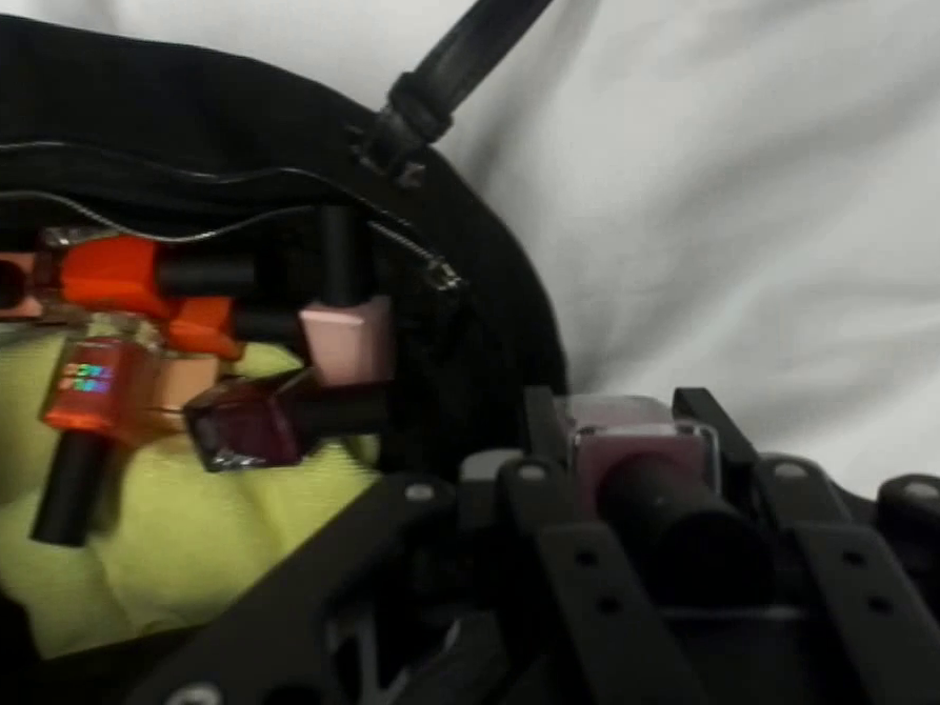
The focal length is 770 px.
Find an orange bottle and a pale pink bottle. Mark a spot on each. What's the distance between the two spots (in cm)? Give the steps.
Orange bottle: at (110, 273), depth: about 26.2 cm
Pale pink bottle: at (348, 340), depth: about 26.1 cm
Gap in the image plane: about 8.4 cm
Depth gap = 26.2 - 26.1 = 0.1 cm
Total distance = sqrt(gap in the image plane^2 + depth gap^2) = sqrt(8.4^2 + 0.1^2) = 8.4 cm
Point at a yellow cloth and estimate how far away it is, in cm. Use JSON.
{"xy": [188, 537], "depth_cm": 27.0}
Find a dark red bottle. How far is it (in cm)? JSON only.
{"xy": [246, 425], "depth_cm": 25.8}
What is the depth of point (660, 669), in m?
0.075
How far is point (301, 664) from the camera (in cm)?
8.6
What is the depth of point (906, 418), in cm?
30.4
